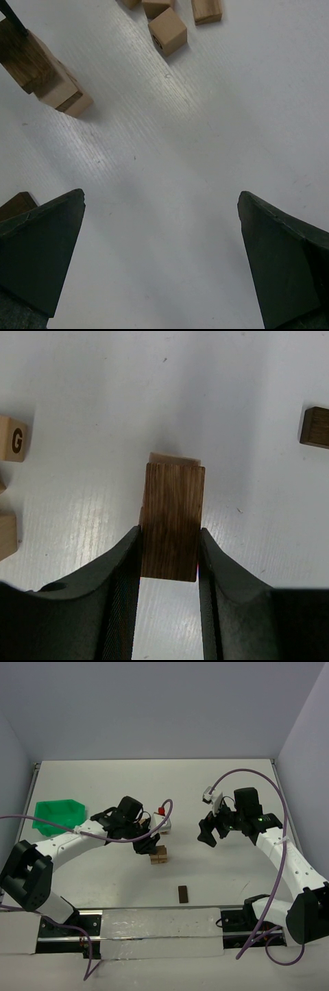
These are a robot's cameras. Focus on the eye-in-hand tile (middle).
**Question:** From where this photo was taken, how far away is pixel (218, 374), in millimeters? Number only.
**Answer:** 235

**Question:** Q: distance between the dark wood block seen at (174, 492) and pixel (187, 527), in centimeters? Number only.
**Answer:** 1.9

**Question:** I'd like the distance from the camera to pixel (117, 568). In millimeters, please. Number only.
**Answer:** 93

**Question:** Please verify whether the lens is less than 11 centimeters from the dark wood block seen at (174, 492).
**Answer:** Nope

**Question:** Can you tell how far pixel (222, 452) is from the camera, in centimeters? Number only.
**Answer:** 24.0

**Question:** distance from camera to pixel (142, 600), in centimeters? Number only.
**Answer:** 6.6

